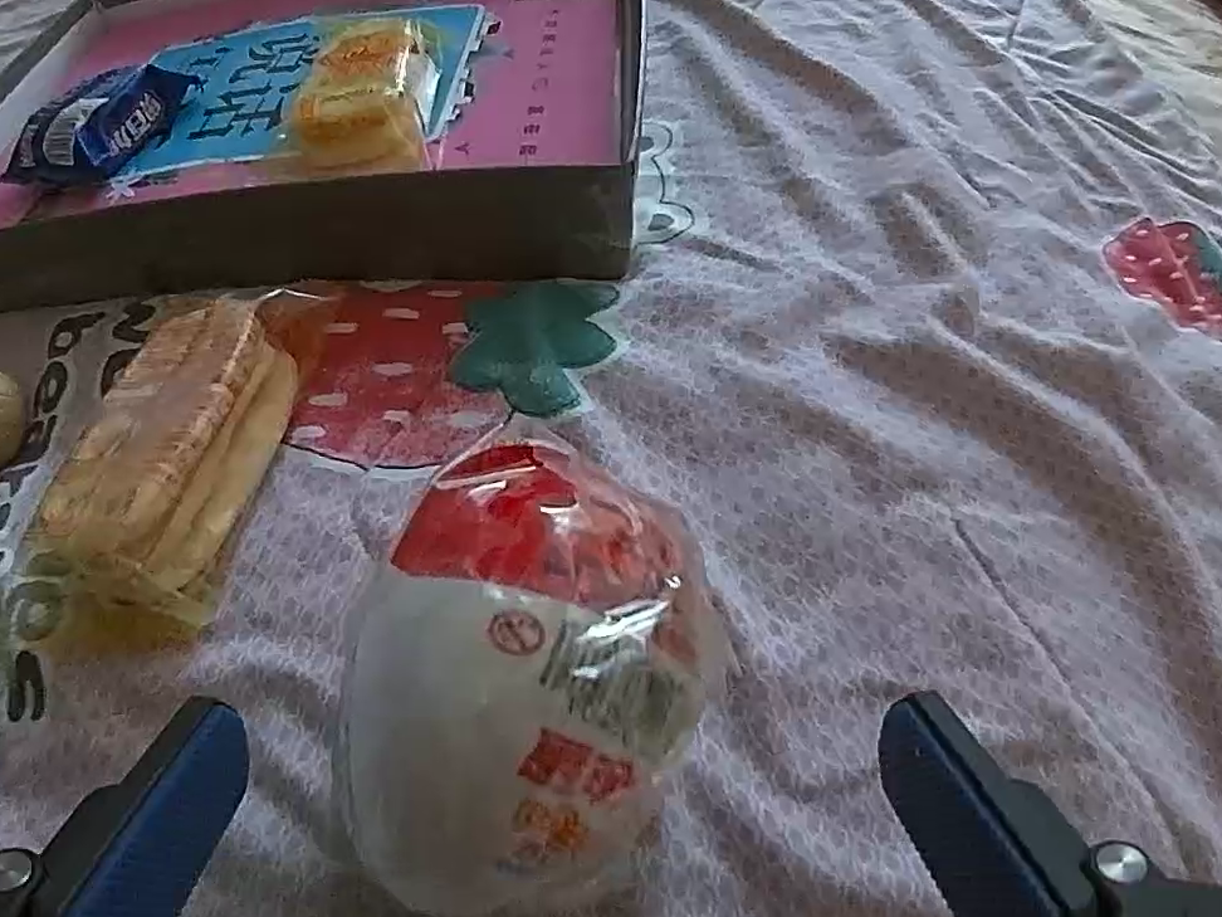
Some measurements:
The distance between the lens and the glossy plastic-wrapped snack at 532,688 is 0.088 m.
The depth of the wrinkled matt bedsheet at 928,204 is 0.209 m.
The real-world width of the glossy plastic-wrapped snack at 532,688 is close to 0.049 m.
